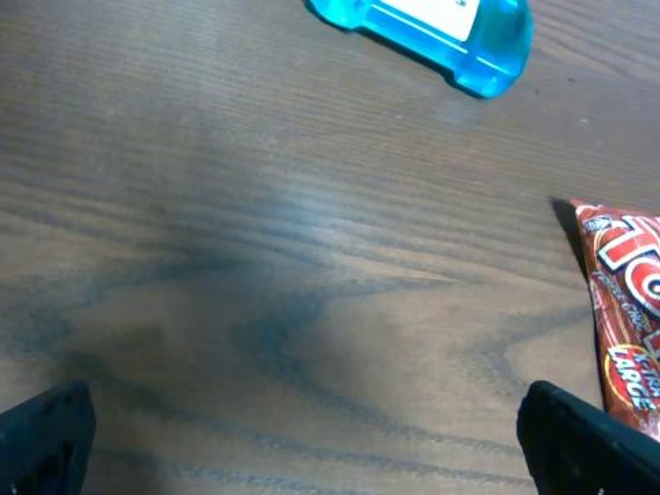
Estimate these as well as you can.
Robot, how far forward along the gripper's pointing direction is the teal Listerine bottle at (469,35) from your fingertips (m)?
0.207 metres

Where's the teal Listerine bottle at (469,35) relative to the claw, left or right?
right

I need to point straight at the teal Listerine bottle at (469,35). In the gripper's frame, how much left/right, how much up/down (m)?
right: 0.094 metres and up: 0.070 metres

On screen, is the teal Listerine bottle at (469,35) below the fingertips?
no

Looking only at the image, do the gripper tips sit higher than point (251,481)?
yes

